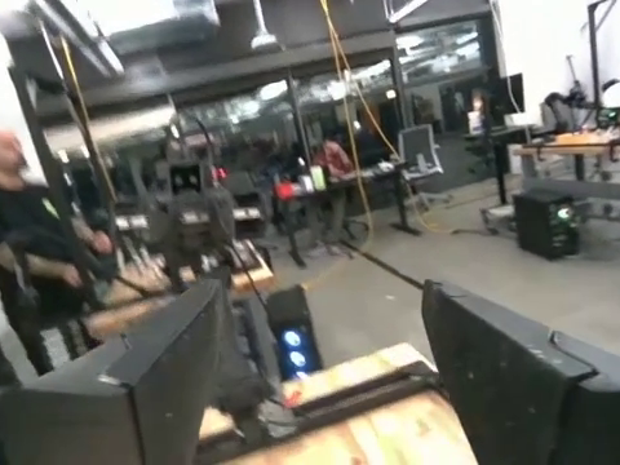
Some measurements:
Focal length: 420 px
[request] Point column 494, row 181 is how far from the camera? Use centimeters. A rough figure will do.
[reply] ~580 centimeters
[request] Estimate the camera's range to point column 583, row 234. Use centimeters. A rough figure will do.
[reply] ~342 centimeters
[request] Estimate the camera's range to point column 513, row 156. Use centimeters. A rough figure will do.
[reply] ~448 centimeters
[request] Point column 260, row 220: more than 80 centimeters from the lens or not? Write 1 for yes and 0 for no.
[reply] 0
